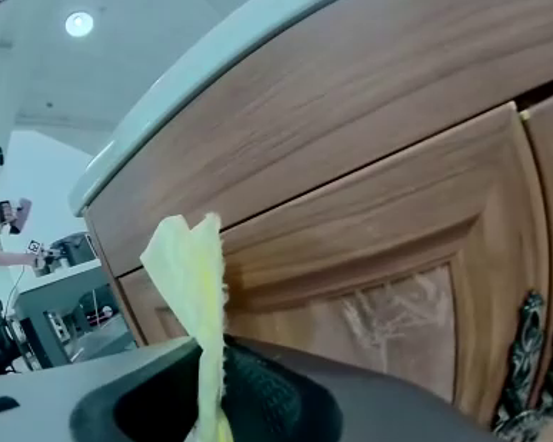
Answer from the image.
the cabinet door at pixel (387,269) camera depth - 3.7 inches.
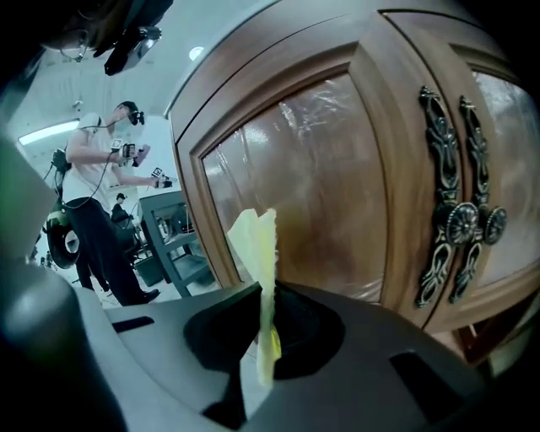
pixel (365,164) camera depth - 2.5 inches.
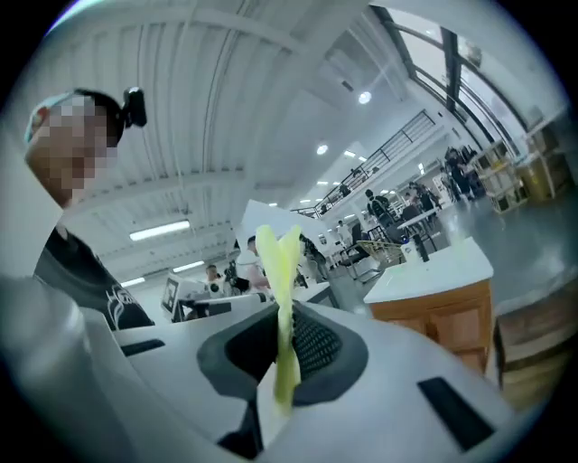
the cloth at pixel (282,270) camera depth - 3.7 inches.
